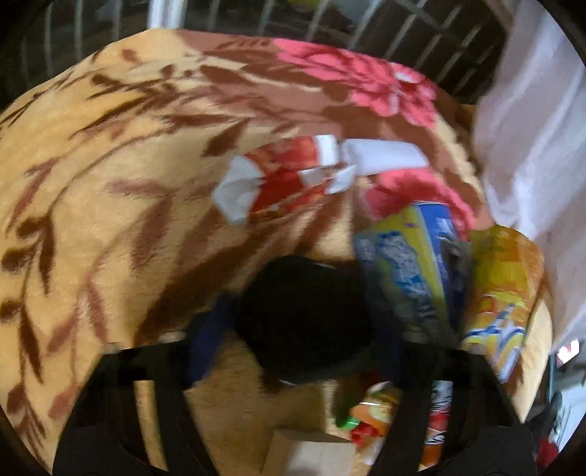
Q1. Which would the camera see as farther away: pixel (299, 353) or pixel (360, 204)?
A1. pixel (360, 204)

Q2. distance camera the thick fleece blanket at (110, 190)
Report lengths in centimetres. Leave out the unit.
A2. 10.8

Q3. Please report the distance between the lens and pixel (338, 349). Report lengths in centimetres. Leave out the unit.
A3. 8.1

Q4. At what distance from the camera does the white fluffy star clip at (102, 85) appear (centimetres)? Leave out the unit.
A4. Not in view

